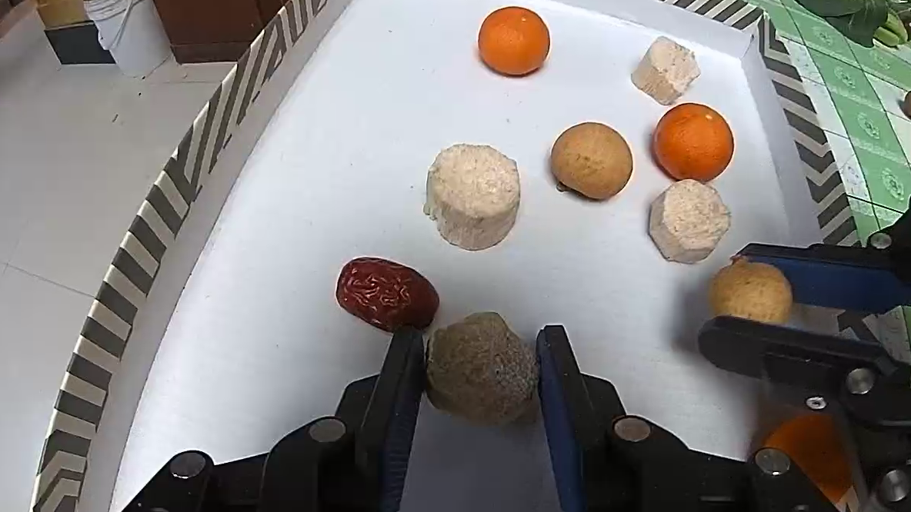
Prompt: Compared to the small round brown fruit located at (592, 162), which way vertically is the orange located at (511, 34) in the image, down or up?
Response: Up

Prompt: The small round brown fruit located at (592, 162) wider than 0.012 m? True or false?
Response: True

